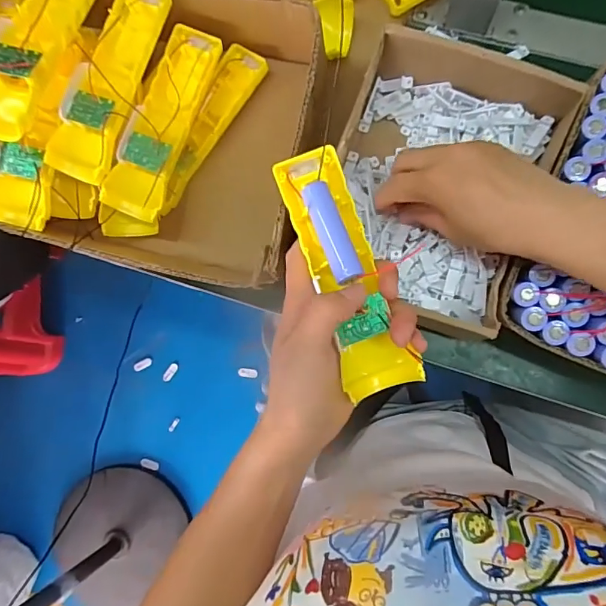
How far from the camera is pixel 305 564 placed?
22.9cm

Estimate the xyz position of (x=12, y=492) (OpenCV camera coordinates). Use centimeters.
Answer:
(-82.0, 53.9, 125.1)

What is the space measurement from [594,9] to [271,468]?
626 millimetres

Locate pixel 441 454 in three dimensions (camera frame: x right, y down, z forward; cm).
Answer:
(12.8, 14.0, 40.6)

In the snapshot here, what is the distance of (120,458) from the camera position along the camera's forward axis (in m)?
1.115

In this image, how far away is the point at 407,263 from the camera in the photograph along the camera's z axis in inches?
14.94

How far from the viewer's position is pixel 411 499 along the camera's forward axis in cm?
26.9

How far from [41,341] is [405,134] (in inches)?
43.25

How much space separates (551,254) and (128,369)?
42.29 inches

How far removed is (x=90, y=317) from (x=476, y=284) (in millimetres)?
1144

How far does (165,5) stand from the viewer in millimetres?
370

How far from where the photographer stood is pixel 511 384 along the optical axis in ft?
1.283

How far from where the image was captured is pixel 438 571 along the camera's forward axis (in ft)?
0.711

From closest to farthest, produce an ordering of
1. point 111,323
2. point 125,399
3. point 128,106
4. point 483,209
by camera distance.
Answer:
1. point 483,209
2. point 128,106
3. point 125,399
4. point 111,323

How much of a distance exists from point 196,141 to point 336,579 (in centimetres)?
35.7

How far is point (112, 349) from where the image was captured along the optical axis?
125.3 cm

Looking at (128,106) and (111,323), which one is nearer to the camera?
(128,106)

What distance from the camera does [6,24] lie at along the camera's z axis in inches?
13.46

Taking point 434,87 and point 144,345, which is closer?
point 434,87

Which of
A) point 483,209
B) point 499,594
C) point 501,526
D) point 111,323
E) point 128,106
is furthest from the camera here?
point 111,323

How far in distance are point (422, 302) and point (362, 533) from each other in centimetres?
19.6

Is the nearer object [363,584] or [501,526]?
[363,584]

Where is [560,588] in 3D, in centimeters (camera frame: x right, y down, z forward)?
(11.7, 13.1, 20.0)
